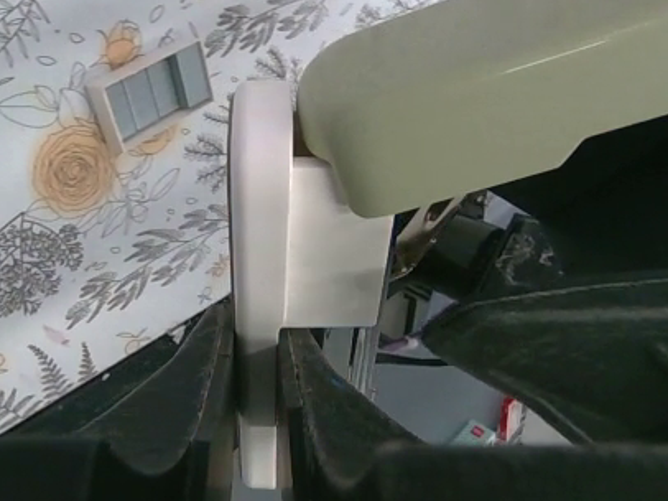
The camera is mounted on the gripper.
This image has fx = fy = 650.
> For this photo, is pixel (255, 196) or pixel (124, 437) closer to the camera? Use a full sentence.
In the comparison between pixel (255, 196) and pixel (124, 437), the closer to the camera is pixel (124, 437).
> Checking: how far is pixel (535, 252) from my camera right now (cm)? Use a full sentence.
The distance between the lens and pixel (535, 252) is 42.7 centimeters.
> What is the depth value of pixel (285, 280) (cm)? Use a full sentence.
Along the camera's viewing axis, pixel (285, 280) is 11.5 centimeters out.
